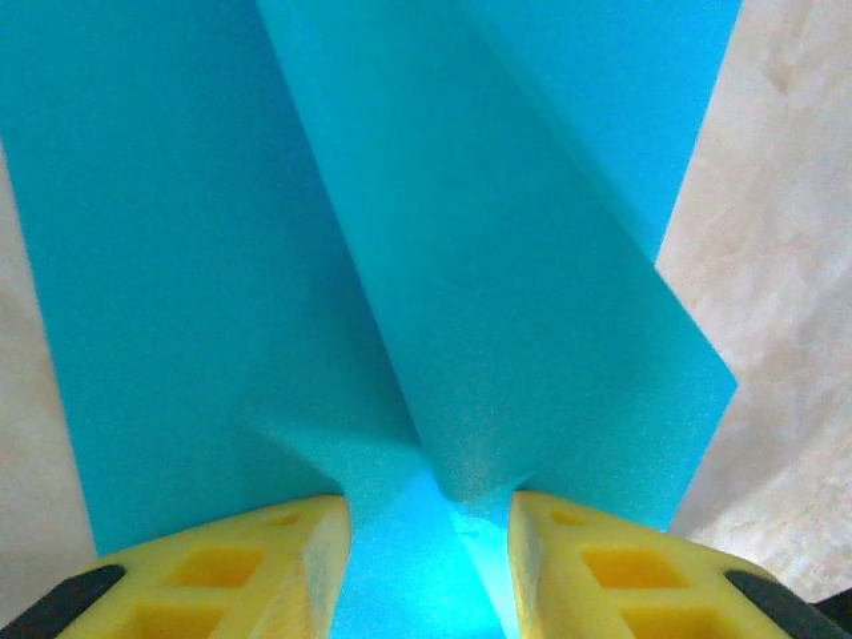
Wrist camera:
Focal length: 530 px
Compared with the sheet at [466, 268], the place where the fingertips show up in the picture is lower.
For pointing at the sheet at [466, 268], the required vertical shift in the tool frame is up.
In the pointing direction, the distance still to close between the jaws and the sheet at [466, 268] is 0.7 cm.
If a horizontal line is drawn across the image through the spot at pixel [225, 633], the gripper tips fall above it.
